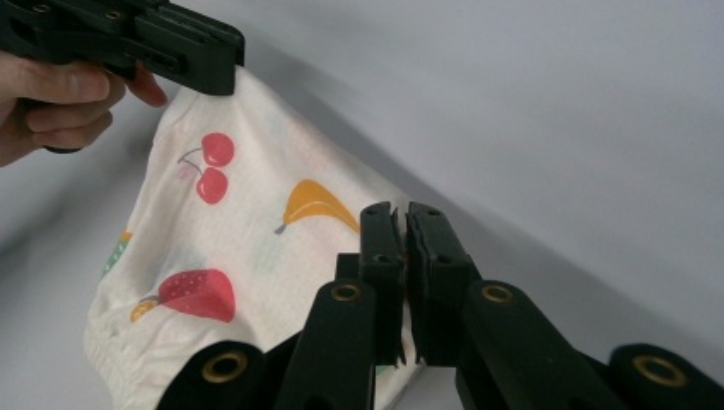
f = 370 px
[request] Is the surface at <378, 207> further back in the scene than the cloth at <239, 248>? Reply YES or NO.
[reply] NO
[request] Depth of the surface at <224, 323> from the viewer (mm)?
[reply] 125 mm.
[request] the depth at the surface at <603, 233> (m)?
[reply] The surface at <603, 233> sits about 0.118 m away.
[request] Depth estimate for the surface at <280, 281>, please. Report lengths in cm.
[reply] About 11.8 cm.
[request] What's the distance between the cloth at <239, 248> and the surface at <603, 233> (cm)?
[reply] Somewhere around 12.4 cm.
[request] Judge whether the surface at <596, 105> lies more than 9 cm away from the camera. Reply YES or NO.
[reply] YES
